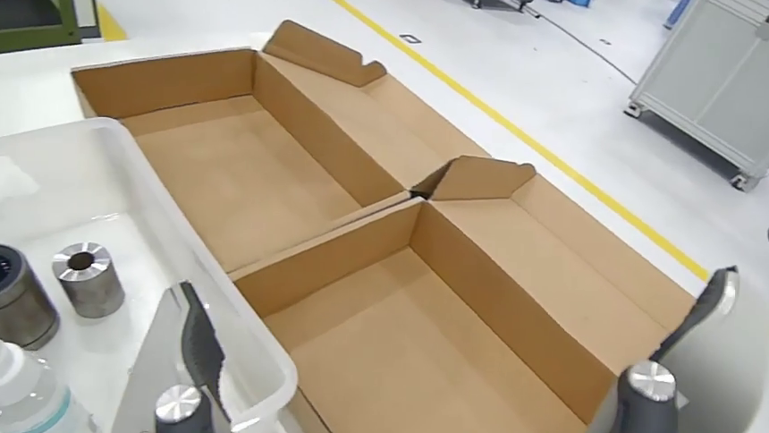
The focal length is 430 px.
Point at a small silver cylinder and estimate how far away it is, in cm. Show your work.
Position in the image: (85, 270)
Opposite edges: (74, 244), (103, 317)
Size in pixels = √((103 − 74)² + (317 − 244)²) = 79 px
True size ≈ 6.2 cm
Depth = focal length × true size ÷ size in pixels = 430 × 6.2 ÷ 79 = 33.7 cm
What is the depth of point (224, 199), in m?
0.462
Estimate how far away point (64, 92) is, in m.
0.504
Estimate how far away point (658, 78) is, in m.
2.774
